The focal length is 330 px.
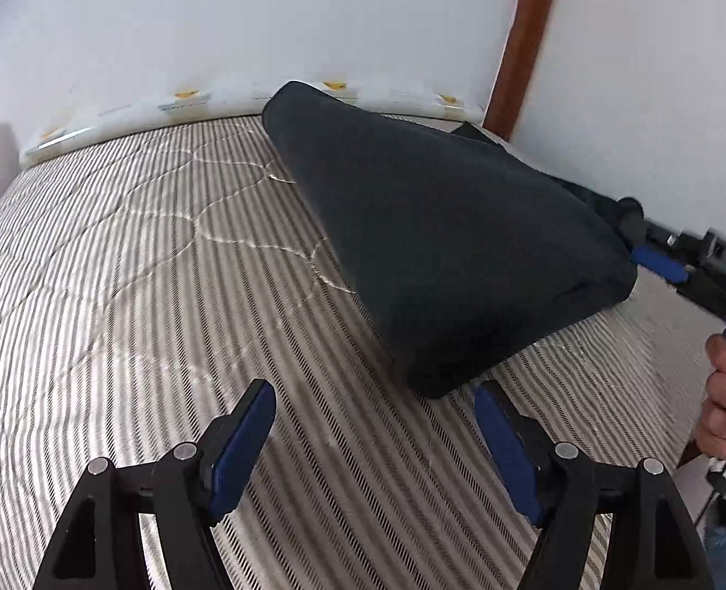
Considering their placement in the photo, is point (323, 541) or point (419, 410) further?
point (419, 410)

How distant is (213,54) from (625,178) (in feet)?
2.55

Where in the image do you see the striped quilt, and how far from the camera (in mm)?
[140, 274], 187 mm

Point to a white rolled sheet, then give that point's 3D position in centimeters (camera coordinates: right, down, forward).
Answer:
(167, 103), at (-28.7, -27.7, 35.5)

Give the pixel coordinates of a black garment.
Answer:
(451, 248)

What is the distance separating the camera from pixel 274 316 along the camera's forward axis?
7.23 inches

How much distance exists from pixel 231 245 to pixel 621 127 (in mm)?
709

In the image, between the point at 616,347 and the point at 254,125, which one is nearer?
the point at 616,347

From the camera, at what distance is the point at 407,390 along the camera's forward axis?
16.4 cm

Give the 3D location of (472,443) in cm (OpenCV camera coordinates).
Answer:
(5.5, 7.5, 14.7)

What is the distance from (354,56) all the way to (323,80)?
74 mm

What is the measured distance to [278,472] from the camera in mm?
124

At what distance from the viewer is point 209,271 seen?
200 mm

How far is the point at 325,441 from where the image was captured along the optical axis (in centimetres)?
13.9

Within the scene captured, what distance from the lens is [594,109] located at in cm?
47.5

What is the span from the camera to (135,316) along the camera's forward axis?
0.17 metres

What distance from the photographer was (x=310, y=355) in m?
0.17

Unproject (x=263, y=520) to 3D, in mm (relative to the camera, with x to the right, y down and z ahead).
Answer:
(-42, 92, 108)

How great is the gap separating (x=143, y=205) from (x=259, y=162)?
0.13 meters
